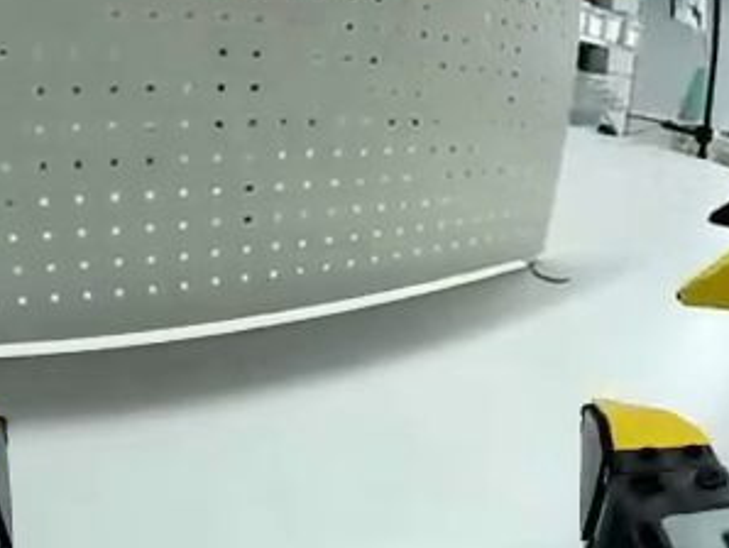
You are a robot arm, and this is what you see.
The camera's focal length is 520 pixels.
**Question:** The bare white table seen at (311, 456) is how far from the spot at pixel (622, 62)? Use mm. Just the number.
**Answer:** 4737

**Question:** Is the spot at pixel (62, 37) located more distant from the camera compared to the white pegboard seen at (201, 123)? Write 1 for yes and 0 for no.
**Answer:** 0

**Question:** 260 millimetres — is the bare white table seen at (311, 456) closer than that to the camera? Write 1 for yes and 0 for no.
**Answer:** 0

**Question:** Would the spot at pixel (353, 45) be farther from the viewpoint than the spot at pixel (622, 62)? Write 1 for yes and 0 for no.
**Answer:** 0

